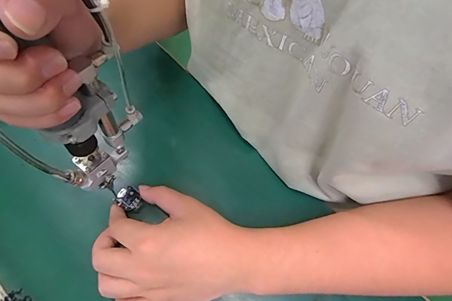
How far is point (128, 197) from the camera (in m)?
0.340
